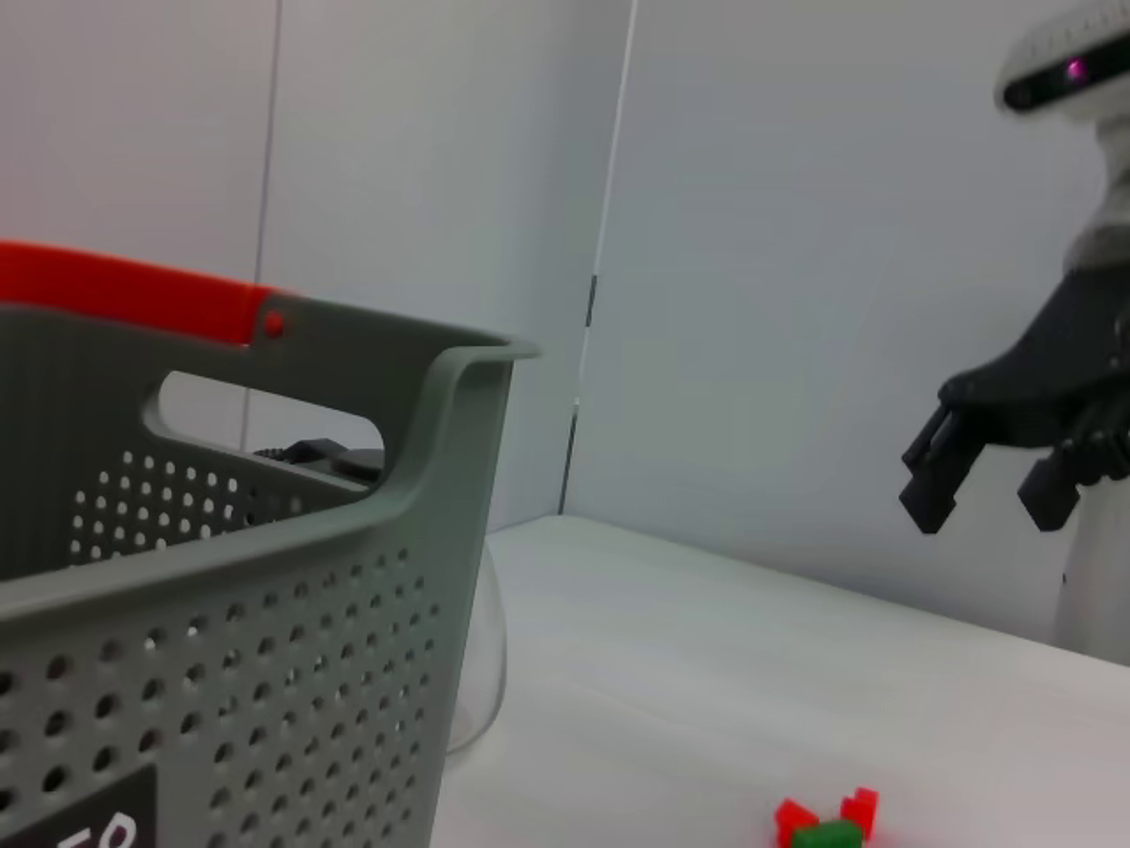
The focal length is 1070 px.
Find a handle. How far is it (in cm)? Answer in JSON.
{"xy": [53, 278], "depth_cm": 42.4}
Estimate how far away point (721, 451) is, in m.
0.886
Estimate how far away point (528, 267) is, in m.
0.817
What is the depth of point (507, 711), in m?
0.532
